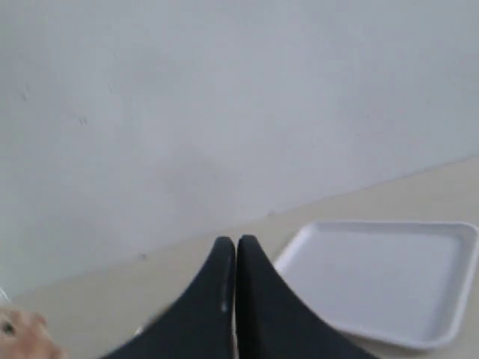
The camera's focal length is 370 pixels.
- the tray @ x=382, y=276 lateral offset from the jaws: right: 18.3 cm
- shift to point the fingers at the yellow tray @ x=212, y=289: not in this picture
